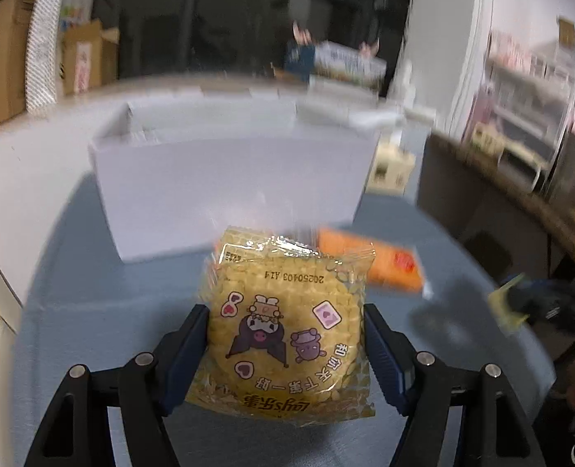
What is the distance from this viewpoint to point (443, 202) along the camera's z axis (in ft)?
2.793

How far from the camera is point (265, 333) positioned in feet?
0.349

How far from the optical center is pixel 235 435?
119mm

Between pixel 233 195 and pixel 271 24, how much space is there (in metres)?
0.917

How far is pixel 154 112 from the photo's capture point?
30.5cm

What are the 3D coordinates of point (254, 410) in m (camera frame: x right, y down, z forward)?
(-0.014, 0.075, 0.088)

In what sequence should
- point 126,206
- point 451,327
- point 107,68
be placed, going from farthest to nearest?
point 107,68
point 451,327
point 126,206

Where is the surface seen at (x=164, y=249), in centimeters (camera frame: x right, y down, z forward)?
(-12.1, 1.5, 22.8)

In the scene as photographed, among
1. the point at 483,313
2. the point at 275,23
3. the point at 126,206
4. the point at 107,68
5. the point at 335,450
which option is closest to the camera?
the point at 335,450

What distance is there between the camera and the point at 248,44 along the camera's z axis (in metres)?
0.754

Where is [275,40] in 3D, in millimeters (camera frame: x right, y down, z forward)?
(-46, -751, 774)

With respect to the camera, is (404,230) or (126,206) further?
(404,230)

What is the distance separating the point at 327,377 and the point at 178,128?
37.6cm

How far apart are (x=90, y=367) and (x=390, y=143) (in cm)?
50.6

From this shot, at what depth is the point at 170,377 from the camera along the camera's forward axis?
6.6cm

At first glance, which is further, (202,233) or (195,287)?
(202,233)

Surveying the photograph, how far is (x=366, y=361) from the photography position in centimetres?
10.5

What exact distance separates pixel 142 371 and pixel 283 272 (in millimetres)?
85

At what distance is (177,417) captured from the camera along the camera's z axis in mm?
119

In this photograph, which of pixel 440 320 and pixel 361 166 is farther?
pixel 361 166

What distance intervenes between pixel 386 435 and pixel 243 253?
16.3 cm

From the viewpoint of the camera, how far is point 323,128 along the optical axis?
347 millimetres

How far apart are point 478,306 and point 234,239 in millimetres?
298
